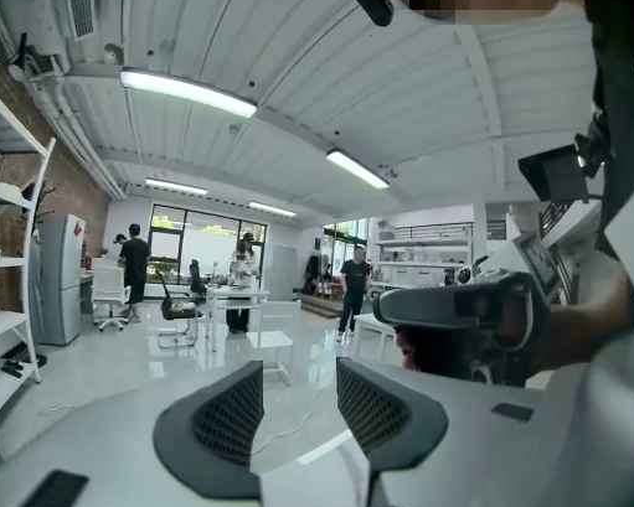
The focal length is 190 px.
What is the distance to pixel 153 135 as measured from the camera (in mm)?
1886

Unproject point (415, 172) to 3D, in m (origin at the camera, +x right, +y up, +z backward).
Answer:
(1.564, 1.288, -2.748)

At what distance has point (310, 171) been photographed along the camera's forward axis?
3161 millimetres

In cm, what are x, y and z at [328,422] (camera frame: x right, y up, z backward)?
(11.4, -125.9, -110.0)

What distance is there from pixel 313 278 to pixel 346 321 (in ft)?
9.484

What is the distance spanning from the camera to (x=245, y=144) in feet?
7.897

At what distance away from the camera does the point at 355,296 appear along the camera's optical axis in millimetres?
3076

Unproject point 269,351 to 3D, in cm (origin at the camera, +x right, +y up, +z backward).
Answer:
(-60.2, -128.5, -220.6)

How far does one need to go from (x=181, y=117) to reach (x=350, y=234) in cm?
493.2

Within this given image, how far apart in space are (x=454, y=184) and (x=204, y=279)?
5924mm

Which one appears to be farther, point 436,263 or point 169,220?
point 169,220

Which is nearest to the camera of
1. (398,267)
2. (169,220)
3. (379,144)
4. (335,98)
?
(335,98)

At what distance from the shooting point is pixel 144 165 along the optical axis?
2.268 m

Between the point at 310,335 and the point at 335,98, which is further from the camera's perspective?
the point at 310,335

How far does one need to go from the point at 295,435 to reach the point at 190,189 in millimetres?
3913

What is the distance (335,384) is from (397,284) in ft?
7.300

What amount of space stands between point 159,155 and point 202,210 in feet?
7.348

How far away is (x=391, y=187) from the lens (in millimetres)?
3309

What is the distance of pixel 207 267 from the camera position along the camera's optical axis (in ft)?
15.593

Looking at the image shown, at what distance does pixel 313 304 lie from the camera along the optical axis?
5.271m

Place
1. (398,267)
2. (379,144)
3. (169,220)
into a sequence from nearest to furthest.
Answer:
(379,144), (398,267), (169,220)

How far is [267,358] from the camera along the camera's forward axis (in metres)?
2.001

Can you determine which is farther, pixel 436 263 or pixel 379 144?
pixel 436 263
